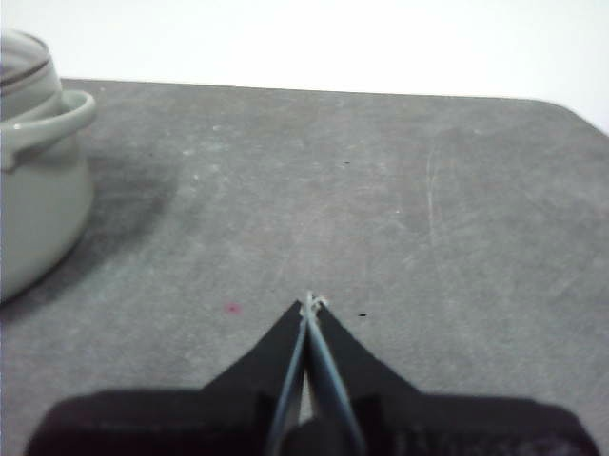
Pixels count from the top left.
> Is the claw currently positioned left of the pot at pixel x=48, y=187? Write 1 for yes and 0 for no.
0
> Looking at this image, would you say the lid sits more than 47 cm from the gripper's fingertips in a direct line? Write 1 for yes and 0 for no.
0
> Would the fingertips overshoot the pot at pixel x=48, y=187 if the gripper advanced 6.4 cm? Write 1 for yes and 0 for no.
0
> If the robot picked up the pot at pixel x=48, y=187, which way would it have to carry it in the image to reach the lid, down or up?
up
